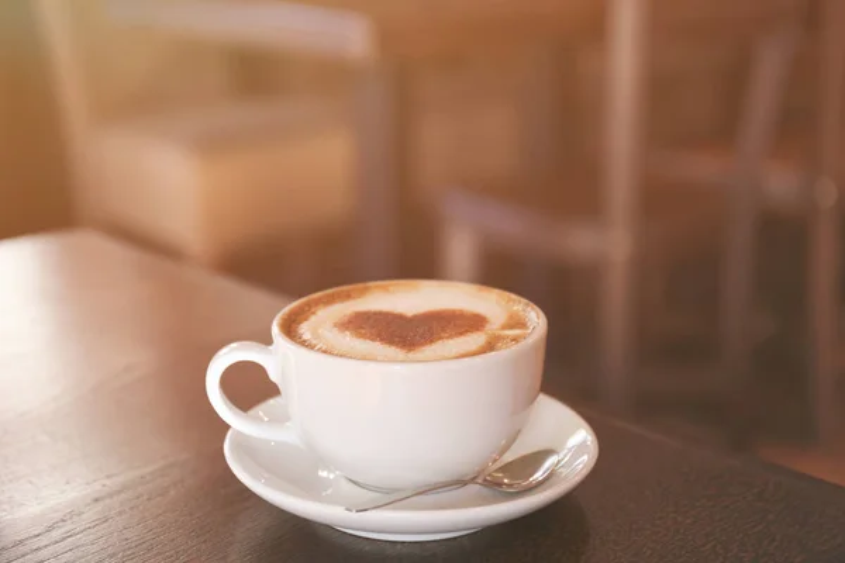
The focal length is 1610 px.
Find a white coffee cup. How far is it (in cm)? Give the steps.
Position in the image: (392, 408)
Endpoints: (209, 397), (530, 411)
Size in pixels = √((530 - 209)² + (411 - 397)²) = 321 px
Actual size ≈ 12.5 cm
Distance from the camera = focal length · actual size / size in pixels = 1610 · 12.5 / 321 = 62.7 cm
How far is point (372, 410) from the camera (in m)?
0.615
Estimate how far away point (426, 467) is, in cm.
62.5
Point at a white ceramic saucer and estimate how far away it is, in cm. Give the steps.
Position in the image: (421, 513)
Endpoints: (241, 482), (587, 473)
Size in pixels = √((587 - 241)² + (482 - 473)²) = 346 px
Actual size ≈ 13.8 cm
Distance from the camera = focal length · actual size / size in pixels = 1610 · 13.8 / 346 = 64.2 cm
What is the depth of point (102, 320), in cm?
89.4
